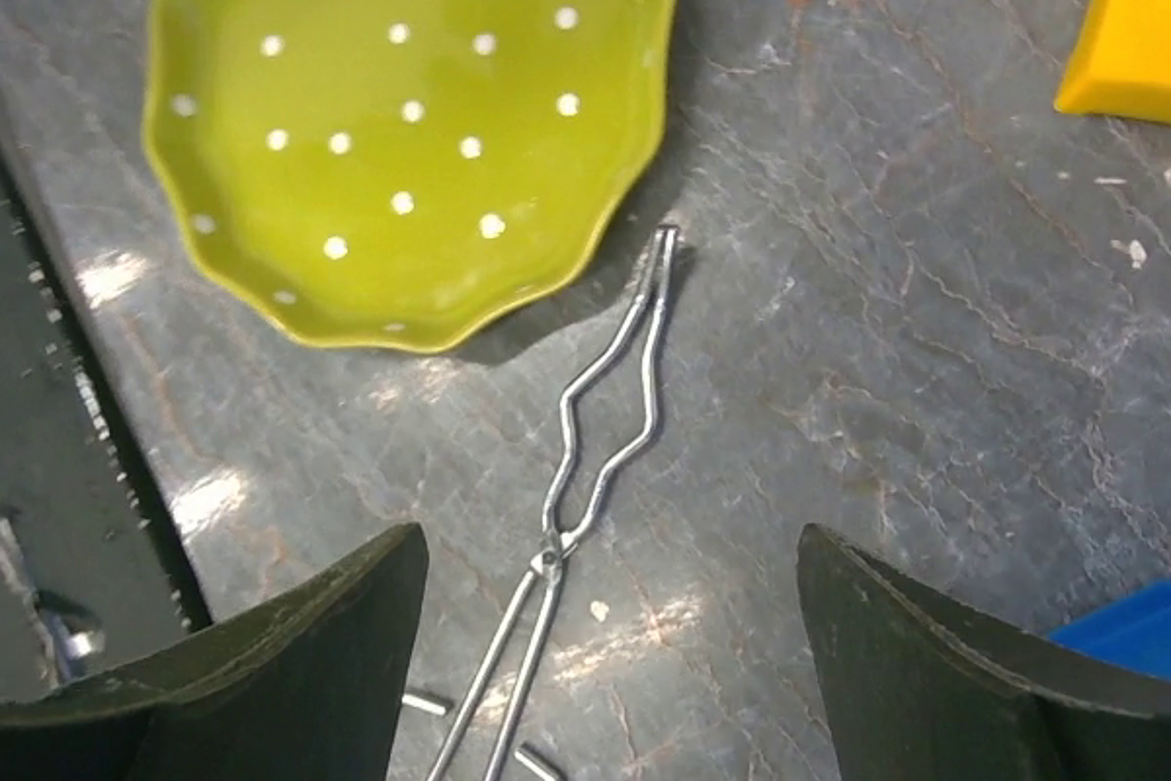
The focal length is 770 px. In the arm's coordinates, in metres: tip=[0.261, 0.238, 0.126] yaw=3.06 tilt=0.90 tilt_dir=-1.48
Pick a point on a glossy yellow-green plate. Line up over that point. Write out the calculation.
Glossy yellow-green plate: at (393, 153)
Where the gripper would land: (684, 508)
Error right in the image: about -0.101 m
Error up in the image: about 0.126 m
Image right, in the arm's axes = (cos(yaw), sin(yaw)) = (cos(3.06), sin(3.06)) = (-0.997, 0.082)
Image up, in the arm's axes = (-sin(yaw), cos(yaw)) = (-0.082, -0.997)
Move = error right * image right + error up * image up = -0.101 * (-0.997, 0.082) + 0.126 * (-0.082, -0.997) = (0.090, -0.134) m
Target = tip + move = (0.261, 0.238) + (0.090, -0.134) = (0.351, 0.104) m
Distance to move = sqrt(0.090^2 + (-0.134)^2) = 0.161 m
Lined up already (within 0.02 m)? 0.161 >= 0.02, so no
